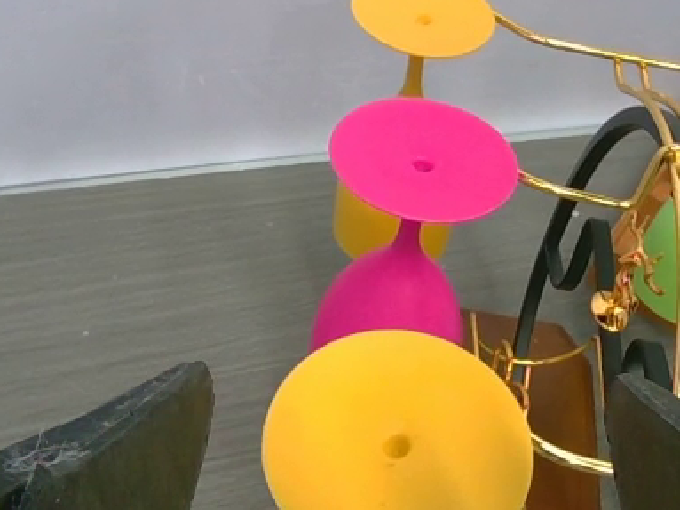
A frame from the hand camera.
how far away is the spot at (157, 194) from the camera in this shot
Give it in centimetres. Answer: The camera is 63.5 centimetres from the spot at (157, 194).
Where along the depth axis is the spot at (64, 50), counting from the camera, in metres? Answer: About 0.567 metres from the camera.
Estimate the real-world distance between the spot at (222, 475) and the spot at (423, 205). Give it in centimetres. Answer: About 28.5 centimetres apart.
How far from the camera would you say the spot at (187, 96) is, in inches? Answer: 24.5 inches or so.
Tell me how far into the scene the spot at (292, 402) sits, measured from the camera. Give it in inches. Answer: Maybe 7.9 inches.
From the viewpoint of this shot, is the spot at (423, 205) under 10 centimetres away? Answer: No
